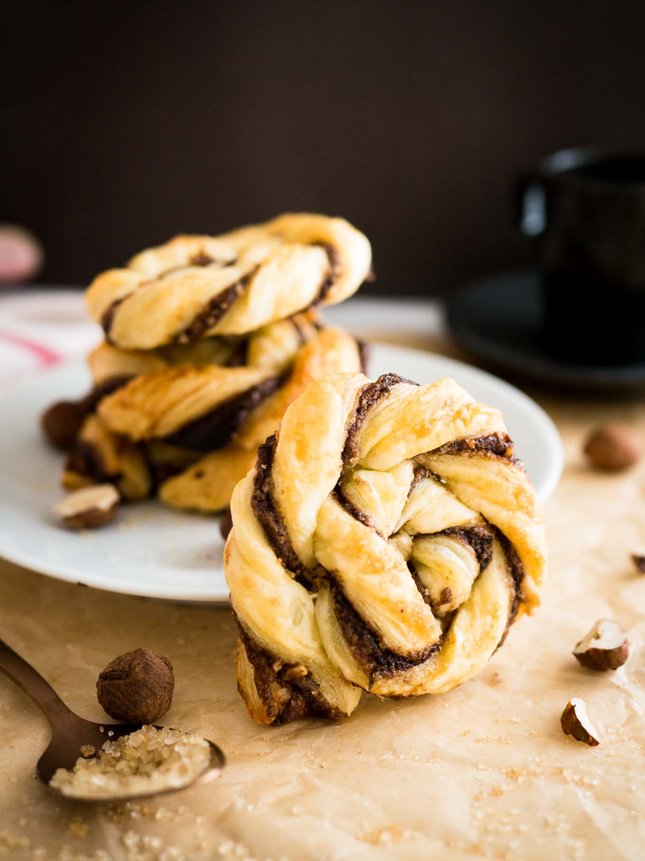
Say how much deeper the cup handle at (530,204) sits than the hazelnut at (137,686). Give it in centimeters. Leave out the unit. 21.4
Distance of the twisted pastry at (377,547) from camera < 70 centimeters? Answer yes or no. yes
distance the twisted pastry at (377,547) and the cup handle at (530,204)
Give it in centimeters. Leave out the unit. 26.1
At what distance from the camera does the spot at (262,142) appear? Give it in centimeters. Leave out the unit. 66.1
